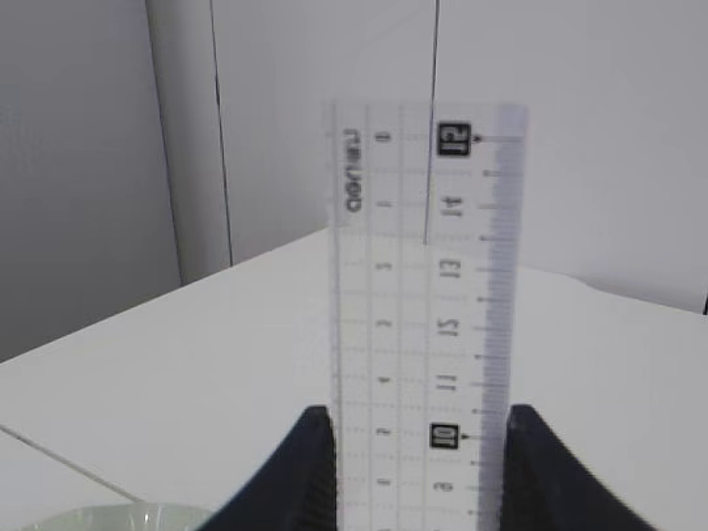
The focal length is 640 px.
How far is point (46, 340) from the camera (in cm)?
101.8
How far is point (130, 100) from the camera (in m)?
1.05
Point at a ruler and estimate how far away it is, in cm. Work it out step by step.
Location: (425, 328)
Endpoints: (333, 363), (509, 363)
Apparent span = 509 - 333 = 176 px
True span ≈ 3.1 cm
Distance from the camera = focal length × true span / apparent span = 640 × 3.1 / 176 = 11.3 cm
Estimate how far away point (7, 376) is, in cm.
59.8
